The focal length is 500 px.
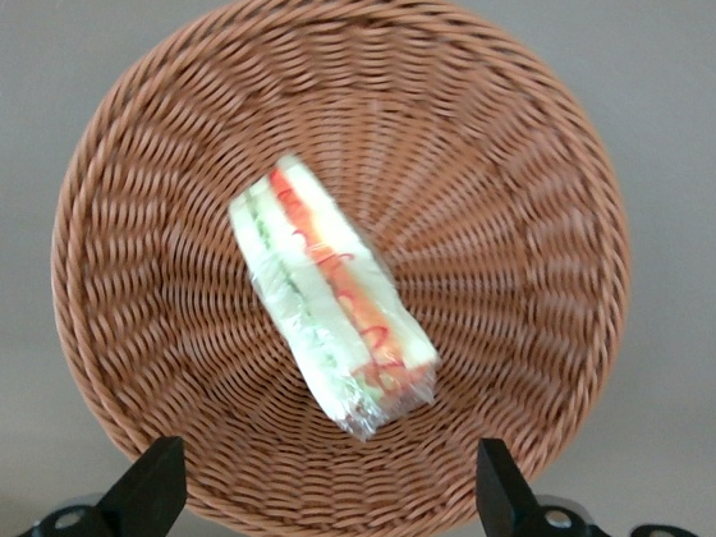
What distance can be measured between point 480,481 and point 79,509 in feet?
0.33

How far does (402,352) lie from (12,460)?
303 millimetres

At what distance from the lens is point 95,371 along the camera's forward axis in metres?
0.26

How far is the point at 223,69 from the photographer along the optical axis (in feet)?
0.85

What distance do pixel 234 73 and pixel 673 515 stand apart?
0.39 metres

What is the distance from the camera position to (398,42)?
253 millimetres

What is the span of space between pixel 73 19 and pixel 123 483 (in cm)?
27.8

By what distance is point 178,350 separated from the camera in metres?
0.29

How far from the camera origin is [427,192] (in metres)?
0.29

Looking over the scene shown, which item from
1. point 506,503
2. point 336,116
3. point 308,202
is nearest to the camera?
point 506,503

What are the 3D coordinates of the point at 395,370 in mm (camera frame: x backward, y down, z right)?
(-179, 37, 14)

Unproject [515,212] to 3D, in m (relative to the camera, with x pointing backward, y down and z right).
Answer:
(-0.282, -0.032, 0.090)

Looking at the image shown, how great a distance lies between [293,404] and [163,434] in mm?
75

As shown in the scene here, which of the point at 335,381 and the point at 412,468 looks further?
the point at 412,468

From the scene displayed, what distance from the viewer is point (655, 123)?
0.29 meters

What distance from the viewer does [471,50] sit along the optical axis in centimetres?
24.2

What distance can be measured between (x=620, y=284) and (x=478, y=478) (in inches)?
6.05

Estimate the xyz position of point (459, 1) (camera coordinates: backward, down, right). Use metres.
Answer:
(-0.282, -0.150, 0.057)

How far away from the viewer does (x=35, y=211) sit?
12.05 inches

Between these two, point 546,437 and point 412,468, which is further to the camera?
point 412,468

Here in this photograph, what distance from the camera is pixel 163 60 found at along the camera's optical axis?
9.66 inches

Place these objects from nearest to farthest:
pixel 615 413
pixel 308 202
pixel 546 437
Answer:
pixel 308 202 → pixel 546 437 → pixel 615 413

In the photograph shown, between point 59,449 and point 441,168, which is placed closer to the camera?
point 441,168
